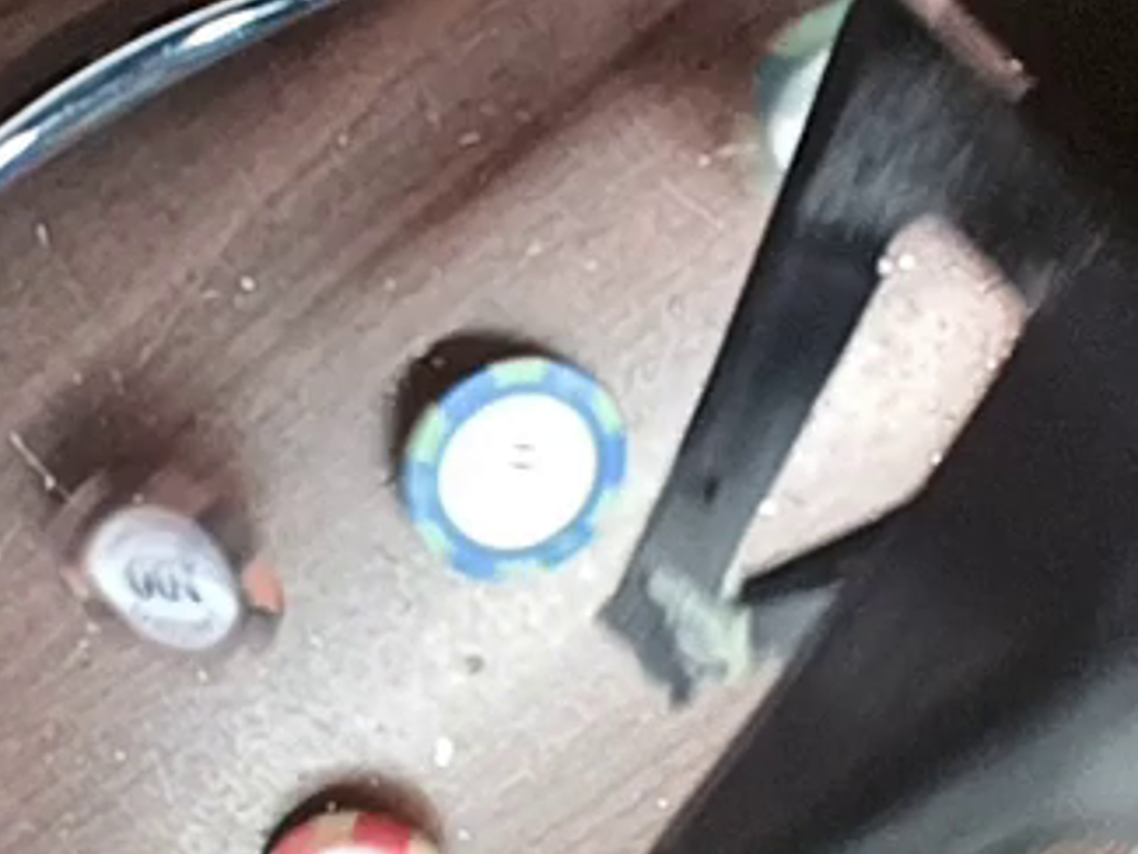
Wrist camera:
camera range to the blue chip at <512, 477> (inches): 8
